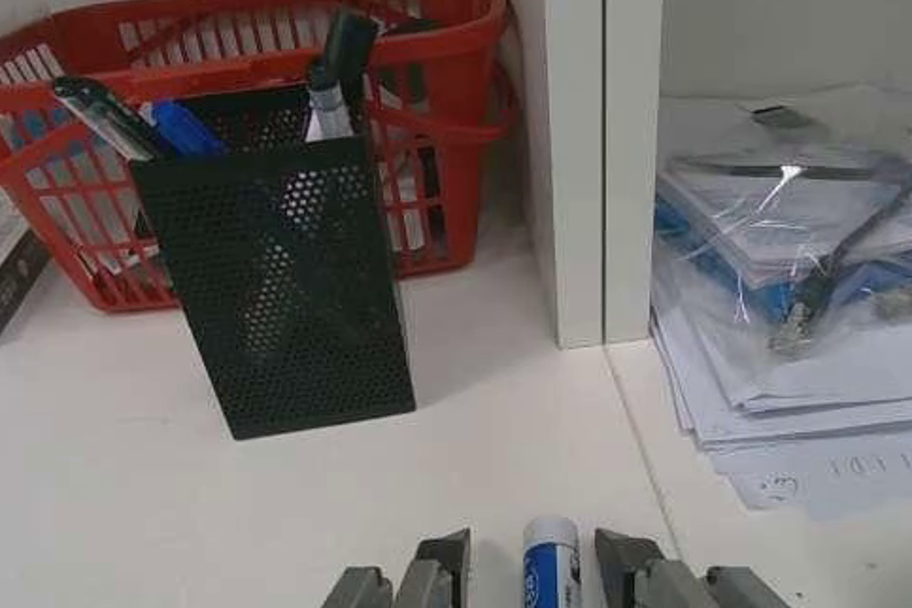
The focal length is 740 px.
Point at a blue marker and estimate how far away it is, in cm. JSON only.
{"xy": [552, 537], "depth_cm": 21.7}
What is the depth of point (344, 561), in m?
0.235
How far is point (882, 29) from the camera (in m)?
0.477
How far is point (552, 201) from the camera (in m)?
0.278
